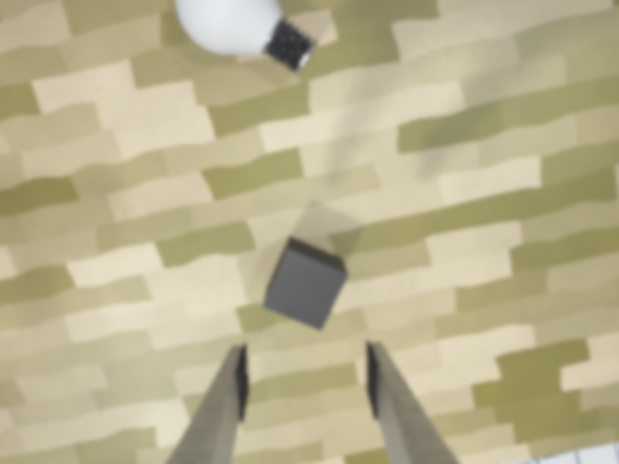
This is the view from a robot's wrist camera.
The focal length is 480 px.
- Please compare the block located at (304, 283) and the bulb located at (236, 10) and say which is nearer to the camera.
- the bulb
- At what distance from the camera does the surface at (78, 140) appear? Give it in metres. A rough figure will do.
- approximately 0.22 metres
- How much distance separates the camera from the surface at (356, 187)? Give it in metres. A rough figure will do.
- approximately 0.23 metres
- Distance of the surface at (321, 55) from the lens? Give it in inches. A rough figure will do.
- approximately 8 inches
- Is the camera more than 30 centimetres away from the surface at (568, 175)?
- no
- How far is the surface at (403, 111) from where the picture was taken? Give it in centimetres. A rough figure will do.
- approximately 22 centimetres
